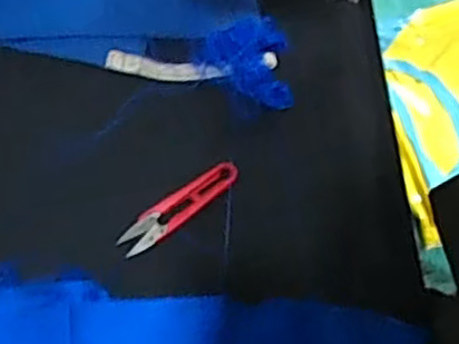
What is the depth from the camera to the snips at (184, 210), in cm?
55.4
